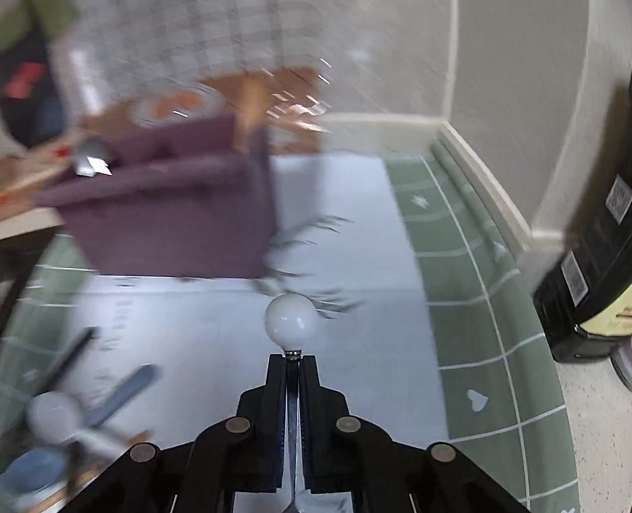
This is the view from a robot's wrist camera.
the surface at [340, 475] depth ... 62 millimetres
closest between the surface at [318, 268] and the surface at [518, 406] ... The surface at [518, 406]
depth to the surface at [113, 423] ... 151 millimetres
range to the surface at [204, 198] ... 180 millimetres
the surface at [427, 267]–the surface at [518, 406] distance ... 126 millimetres
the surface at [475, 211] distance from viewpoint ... 240 millimetres
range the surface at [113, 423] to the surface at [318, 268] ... 190 millimetres
